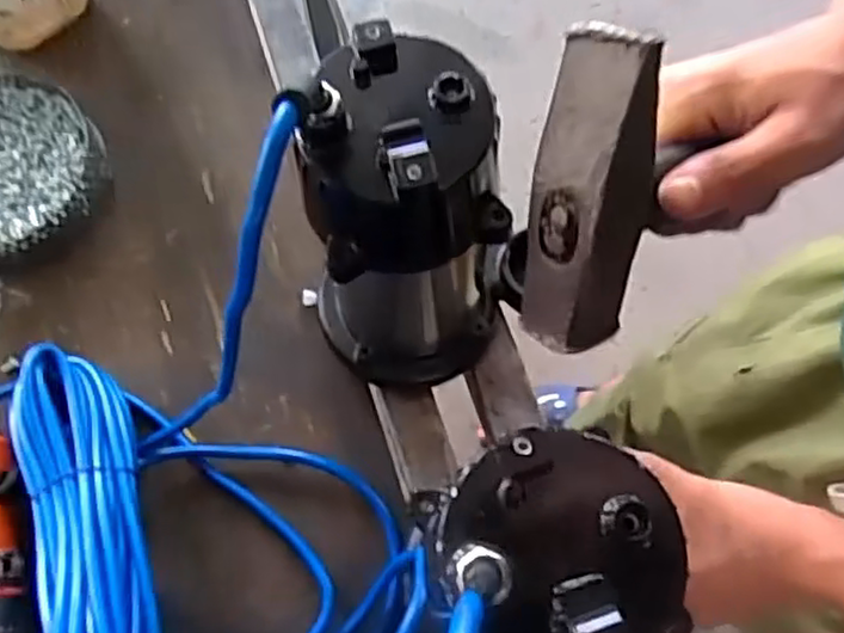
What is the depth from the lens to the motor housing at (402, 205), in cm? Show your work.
Edge pixels: (384, 20), (428, 388)
Real span parallel to the image plane ≈ 19.4 cm
Span in the image = sqrt((428 - 384)^2 + (388 - 20)^2) = 371 px
Focal length ≈ 810 px
Distance = focal length * real span / span in the image = 810 * 19.4 / 371 = 42.4 cm
